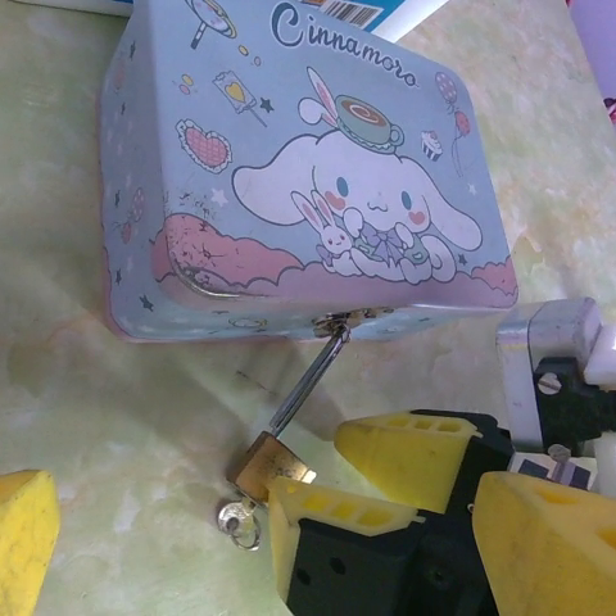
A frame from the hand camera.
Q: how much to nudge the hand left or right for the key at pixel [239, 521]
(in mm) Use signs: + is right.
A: -11
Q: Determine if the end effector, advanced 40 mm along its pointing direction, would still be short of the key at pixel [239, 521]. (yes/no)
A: Yes.
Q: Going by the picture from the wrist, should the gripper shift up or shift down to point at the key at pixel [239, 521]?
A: down
